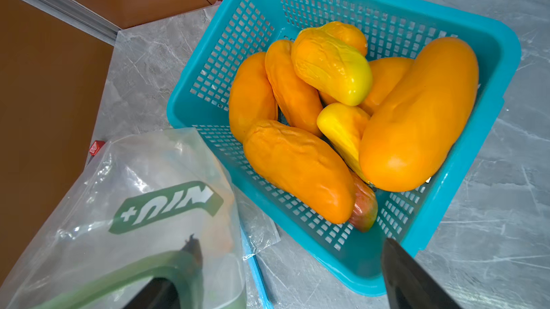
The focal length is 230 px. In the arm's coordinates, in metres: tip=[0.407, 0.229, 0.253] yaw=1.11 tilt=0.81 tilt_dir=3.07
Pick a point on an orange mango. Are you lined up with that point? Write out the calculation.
Orange mango: pixel (297, 169)
Where the gripper would land, going straight down: (348, 214)
Gap right in the image ~ -0.049 m
Gap up in the image ~ 0.043 m
Image right, in the arm's axes = (cos(yaw), sin(yaw)) = (cos(1.11), sin(1.11)) = (0.445, 0.896)
Image up, in the arm's axes = (-sin(yaw), cos(yaw)) = (-0.896, 0.445)
Move = gap right * image right + gap up * image up = -0.049 * (0.445, 0.896) + 0.043 * (-0.896, 0.445) = (-0.060, -0.025) m
Target = tip + move = (0.407, 0.229) + (-0.060, -0.025) = (0.347, 0.204) m
Distance to move = sqrt((-0.060)**2 + (-0.025)**2) = 0.065 m
Lined up (within 0.02 m)? 0.065 >= 0.02, so no
